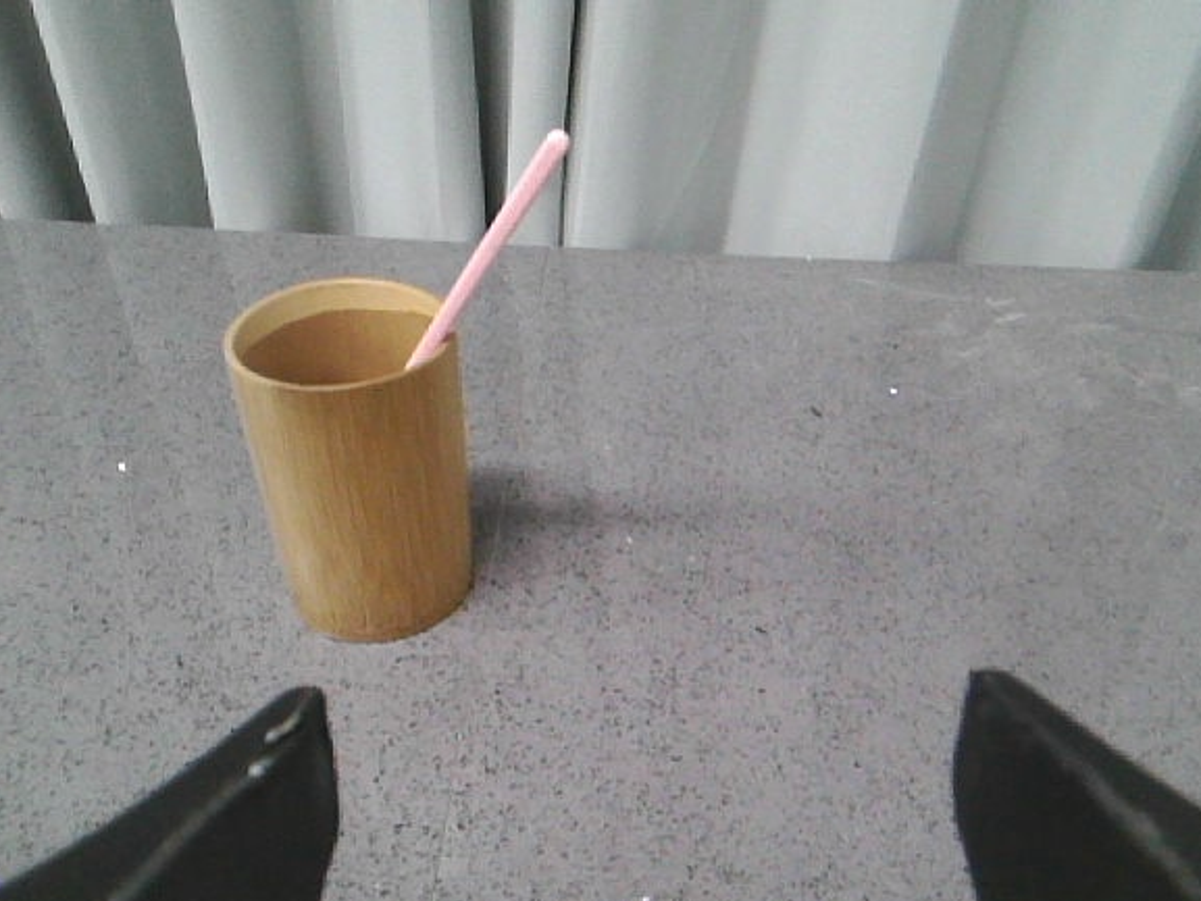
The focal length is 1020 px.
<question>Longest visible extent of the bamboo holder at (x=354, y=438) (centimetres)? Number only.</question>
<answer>14.6</answer>
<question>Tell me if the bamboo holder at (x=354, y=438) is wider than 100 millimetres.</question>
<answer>No</answer>
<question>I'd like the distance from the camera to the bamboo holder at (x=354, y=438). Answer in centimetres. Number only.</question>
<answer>35.9</answer>
